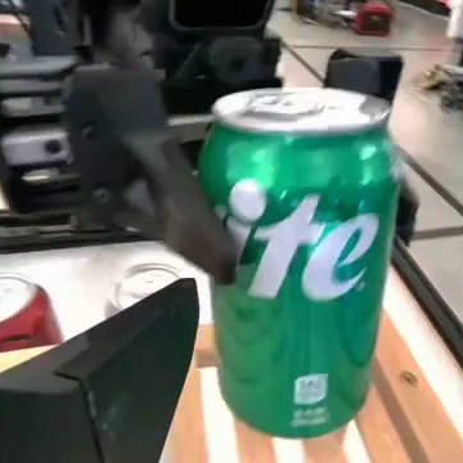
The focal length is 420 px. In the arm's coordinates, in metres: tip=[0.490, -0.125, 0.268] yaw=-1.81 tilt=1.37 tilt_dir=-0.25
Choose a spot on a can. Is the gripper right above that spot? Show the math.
Can: pixel (300, 255)
Going straight down, the gripper lands at: (308, 441)
Offset right in the image ≈ -0.009 m
Offset up in the image ≈ 0.013 m
Image right, in the arm's axes = (cos(yaw), sin(yaw)) = (cos(-1.81), sin(-1.81)) = (-0.237, -0.972)
Image up, in the arm's axes = (-sin(yaw), cos(yaw)) = (0.972, -0.237)
Move = offset right · image right + offset up · image up = -0.009 · (-0.237, -0.972) + 0.013 · (0.972, -0.237) = (0.015, 0.006) m
Goal = tip + move = (0.490, -0.125) + (0.015, 0.006) = (0.505, -0.119) m
Distance to move = √(0.015² + 0.006²) = 0.016 m
Lined up (within 0.02 m)? 0.016 < 0.02, so yes
